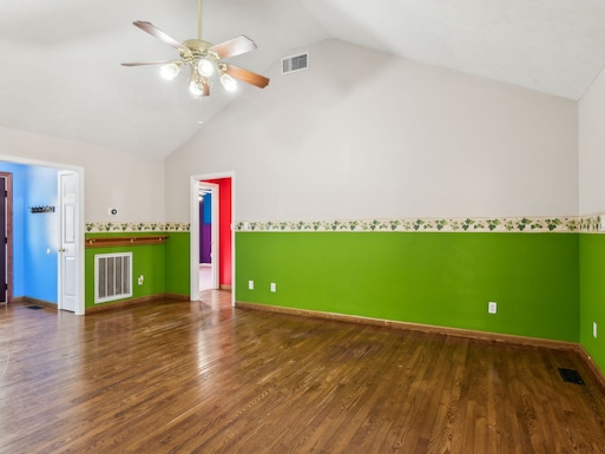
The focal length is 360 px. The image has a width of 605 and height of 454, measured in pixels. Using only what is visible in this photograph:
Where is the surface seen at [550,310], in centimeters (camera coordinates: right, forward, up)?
(252, 351, -85)

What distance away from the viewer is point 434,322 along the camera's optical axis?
405 cm

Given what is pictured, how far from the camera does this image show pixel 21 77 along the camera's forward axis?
3881 mm

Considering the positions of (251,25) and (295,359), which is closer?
(295,359)

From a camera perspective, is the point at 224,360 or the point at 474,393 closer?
the point at 474,393

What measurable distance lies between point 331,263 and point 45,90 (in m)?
3.94

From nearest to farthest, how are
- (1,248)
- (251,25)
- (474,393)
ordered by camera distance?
(474,393)
(251,25)
(1,248)

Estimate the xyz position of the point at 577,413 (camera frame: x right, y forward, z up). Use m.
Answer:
(1.81, 2.27, -1.23)

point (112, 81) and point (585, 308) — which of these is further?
point (112, 81)

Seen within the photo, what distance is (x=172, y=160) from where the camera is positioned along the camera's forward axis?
6244 millimetres

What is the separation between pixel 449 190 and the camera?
156 inches

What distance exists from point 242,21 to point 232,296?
3.78 meters

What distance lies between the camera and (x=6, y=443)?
2102 millimetres

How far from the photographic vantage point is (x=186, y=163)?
239 inches

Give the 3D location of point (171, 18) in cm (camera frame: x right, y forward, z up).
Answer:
(-136, 377, 219)

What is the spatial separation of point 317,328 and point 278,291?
1.03 m

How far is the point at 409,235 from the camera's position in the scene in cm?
419

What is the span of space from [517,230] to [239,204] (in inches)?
146

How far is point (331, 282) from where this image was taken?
4.76 metres

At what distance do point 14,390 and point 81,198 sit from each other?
3.15 metres

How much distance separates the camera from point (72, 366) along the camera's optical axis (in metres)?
3.27

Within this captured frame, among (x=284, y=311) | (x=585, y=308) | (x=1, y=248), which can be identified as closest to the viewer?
(x=585, y=308)

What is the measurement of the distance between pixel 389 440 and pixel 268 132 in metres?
4.24
